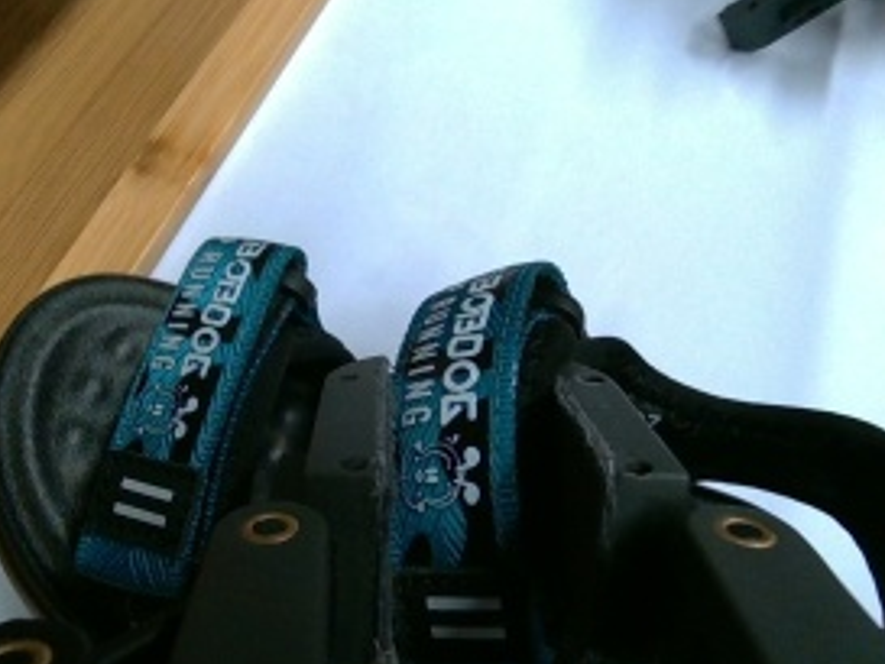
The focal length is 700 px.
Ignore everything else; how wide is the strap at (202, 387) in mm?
18
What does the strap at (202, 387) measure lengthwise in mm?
52
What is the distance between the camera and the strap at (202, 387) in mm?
93
